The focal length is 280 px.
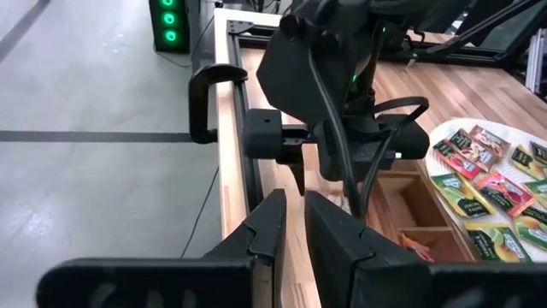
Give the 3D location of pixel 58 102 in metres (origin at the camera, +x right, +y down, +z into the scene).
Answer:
(-1.217, -0.303, 1.535)

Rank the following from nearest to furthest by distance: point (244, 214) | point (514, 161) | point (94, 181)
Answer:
1. point (244, 214)
2. point (514, 161)
3. point (94, 181)

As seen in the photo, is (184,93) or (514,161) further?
(184,93)

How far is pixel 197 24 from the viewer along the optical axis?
184.9cm

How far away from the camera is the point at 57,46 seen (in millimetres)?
1875

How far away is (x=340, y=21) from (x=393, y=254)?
154 millimetres

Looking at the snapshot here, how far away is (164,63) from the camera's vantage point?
1.946 meters

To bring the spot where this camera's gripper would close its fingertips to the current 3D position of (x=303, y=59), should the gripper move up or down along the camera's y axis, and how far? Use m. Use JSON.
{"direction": "up", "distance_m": 0.079}

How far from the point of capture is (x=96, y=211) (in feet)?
3.766

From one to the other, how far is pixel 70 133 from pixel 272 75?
1611 millimetres

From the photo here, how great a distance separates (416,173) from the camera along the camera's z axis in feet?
1.174

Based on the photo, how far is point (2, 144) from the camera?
129.3cm

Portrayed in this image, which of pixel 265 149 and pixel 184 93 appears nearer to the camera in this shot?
pixel 265 149

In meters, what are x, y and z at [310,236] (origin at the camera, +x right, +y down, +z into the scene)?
(0.012, 0.028, 0.095)

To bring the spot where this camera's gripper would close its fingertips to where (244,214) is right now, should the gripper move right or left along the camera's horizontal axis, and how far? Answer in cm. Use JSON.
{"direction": "left", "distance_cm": 4.7}

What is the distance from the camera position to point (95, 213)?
44.94 inches

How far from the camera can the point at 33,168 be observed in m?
1.235

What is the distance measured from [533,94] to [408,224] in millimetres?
618

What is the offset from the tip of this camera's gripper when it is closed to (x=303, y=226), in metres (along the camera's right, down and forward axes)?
(0.024, 0.065, 0.222)

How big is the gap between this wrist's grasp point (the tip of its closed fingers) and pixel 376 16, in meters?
0.155

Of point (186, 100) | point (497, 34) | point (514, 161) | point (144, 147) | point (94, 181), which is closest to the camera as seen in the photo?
point (514, 161)

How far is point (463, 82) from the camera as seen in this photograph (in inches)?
25.80

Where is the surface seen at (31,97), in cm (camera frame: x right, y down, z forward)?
(-135.8, -32.4, 152.0)

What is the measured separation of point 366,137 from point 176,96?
1.698m

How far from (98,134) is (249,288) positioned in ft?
5.477

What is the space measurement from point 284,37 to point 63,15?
2.784 m

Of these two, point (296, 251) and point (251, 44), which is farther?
point (251, 44)
